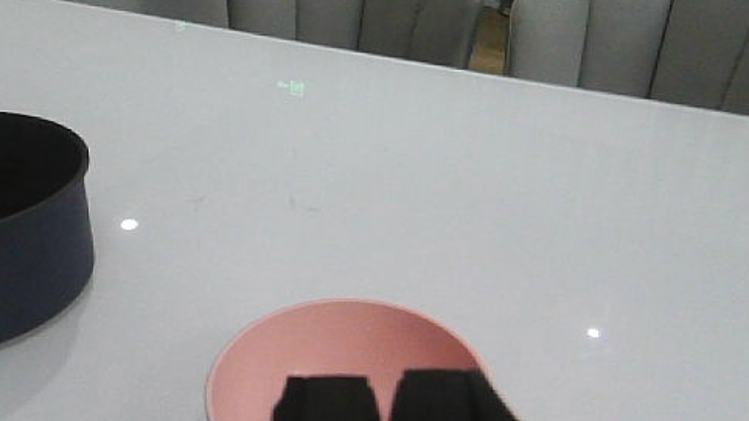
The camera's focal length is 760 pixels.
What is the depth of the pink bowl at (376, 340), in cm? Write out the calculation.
Physical size ≈ 13.7 cm
Edge pixels: (206, 407), (452, 334)
Size in pixels = √((452 − 206)² + (407 − 334)²) = 257 px
Distance from the camera = focal length × physical size / size in pixels = 760 × 13.7 / 257 = 40.5 cm
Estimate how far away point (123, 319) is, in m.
0.49
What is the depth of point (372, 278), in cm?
54.4
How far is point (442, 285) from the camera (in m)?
0.54
